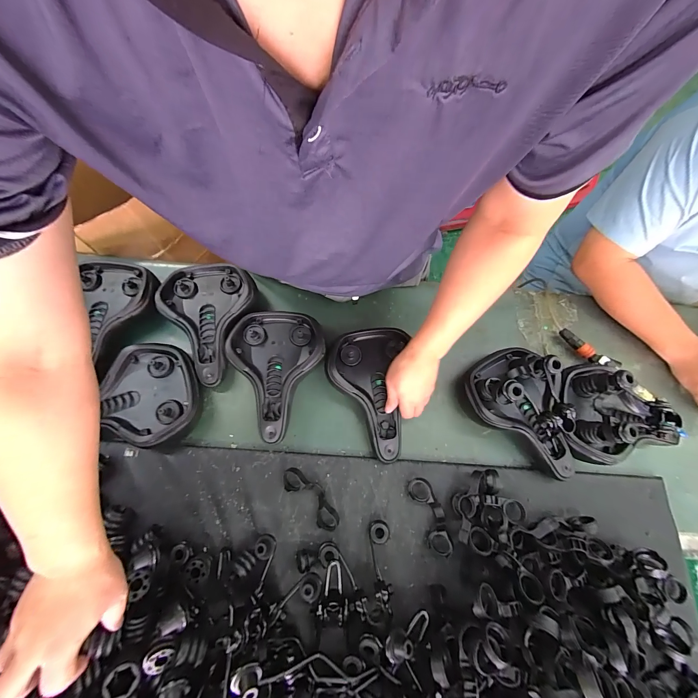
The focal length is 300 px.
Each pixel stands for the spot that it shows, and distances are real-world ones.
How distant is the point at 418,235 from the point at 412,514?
0.471 metres

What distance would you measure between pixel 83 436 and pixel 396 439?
431 mm

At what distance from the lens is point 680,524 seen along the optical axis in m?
0.556

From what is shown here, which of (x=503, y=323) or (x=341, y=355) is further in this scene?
(x=503, y=323)

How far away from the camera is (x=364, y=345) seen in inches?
23.27

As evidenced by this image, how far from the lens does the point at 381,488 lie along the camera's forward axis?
1.781 feet

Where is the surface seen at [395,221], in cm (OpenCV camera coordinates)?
(4.7, -12.9, 29.9)

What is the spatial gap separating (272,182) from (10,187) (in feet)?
0.519

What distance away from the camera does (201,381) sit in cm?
56.0

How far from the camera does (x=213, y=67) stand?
0.510 ft

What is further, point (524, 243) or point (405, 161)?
point (524, 243)

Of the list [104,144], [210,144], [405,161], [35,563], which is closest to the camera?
[104,144]

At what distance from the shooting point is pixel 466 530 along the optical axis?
0.492 m

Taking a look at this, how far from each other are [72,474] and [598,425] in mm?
762

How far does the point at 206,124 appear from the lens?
187 millimetres

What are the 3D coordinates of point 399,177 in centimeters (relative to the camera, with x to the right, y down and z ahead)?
(4.2, -14.3, 24.5)

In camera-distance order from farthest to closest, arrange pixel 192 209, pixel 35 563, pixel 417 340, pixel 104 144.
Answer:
1. pixel 417 340
2. pixel 35 563
3. pixel 192 209
4. pixel 104 144

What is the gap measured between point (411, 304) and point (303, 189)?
1.537 feet

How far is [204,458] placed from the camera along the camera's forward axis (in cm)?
54.1

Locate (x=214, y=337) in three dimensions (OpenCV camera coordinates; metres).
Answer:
(-0.266, -0.024, 0.583)

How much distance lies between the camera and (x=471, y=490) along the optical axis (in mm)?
523

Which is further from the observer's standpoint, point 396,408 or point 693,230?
point 693,230

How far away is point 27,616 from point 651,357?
3.669 ft
